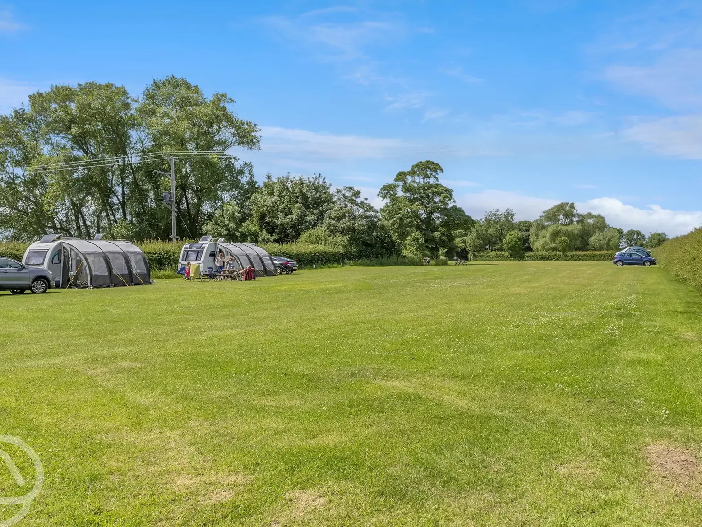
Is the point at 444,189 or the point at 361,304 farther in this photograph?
the point at 444,189

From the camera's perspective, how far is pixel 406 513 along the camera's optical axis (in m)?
4.02

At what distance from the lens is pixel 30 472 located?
4.69 m

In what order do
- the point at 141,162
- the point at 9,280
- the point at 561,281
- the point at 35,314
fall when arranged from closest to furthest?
the point at 35,314 < the point at 9,280 < the point at 561,281 < the point at 141,162

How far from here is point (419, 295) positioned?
65.4ft

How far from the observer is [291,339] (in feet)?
34.4

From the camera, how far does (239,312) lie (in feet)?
48.9

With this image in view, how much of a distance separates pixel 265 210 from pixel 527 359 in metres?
46.1

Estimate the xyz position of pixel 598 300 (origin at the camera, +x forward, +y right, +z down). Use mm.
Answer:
(17401, 7989, 1193)

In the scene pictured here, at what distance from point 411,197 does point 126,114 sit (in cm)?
3127

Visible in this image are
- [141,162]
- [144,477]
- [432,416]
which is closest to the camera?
[144,477]

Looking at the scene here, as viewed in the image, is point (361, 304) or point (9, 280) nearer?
point (361, 304)

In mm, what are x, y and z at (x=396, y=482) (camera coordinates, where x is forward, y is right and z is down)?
(4473, 380, 1815)

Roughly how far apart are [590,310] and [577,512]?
38.7 feet

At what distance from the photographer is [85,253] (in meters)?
25.2

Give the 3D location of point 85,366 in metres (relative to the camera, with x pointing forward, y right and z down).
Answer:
(8.39, -4.15, 1.61)

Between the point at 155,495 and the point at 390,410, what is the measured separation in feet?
9.41

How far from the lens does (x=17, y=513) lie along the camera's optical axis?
13.1 ft

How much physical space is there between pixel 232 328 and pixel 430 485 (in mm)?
8392

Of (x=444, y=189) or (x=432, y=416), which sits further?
(x=444, y=189)

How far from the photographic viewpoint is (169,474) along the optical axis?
15.1ft

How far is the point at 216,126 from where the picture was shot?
171ft

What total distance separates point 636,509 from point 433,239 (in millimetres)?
57530
